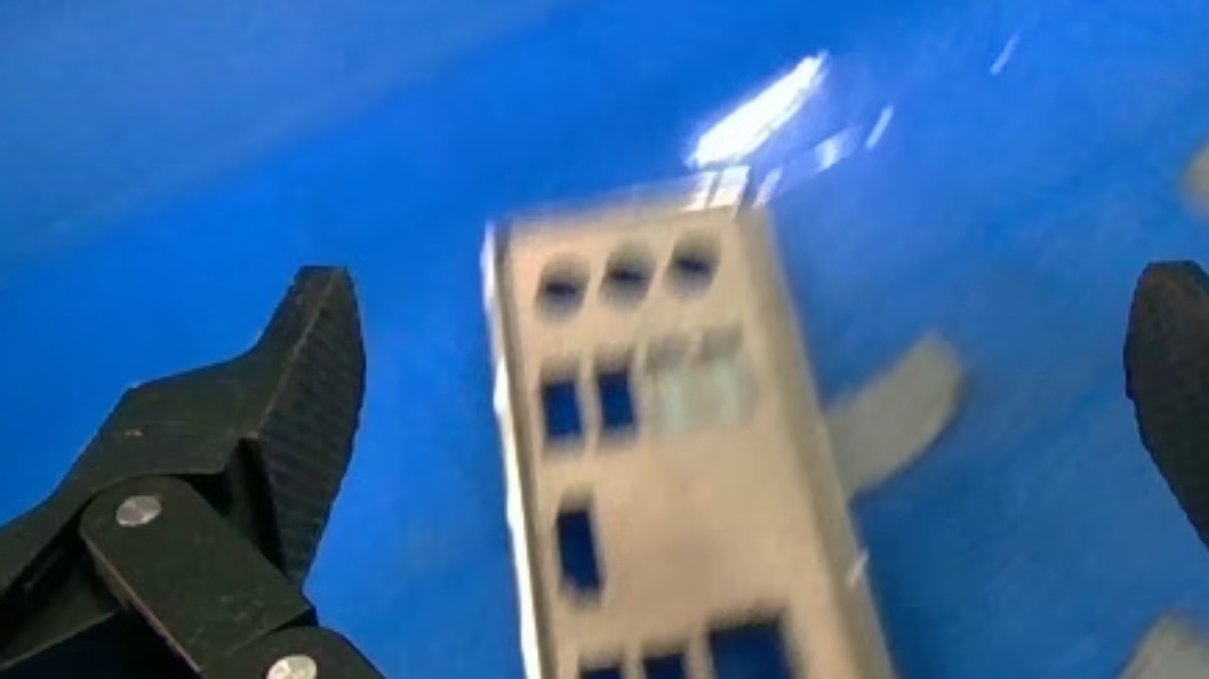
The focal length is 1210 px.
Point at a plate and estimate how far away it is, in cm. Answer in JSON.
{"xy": [677, 516], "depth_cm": 17.6}
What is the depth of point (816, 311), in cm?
20.3
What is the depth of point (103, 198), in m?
0.222
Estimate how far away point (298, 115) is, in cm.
23.5
